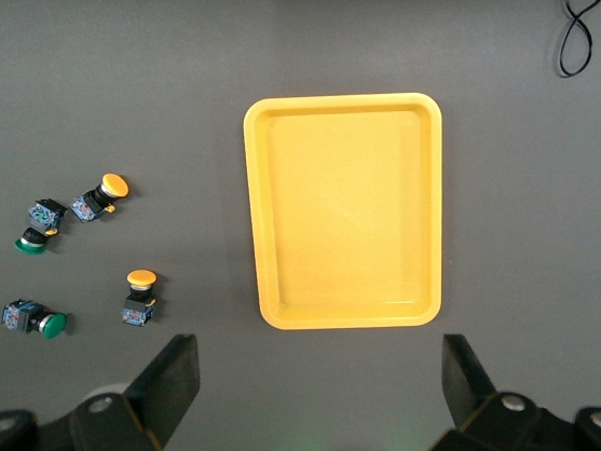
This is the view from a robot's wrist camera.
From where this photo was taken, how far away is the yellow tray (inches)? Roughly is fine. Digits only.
23
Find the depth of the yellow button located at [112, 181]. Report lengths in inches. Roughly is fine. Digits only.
23
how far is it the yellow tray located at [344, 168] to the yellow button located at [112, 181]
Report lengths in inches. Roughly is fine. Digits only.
13
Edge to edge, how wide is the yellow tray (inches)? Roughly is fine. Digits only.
10
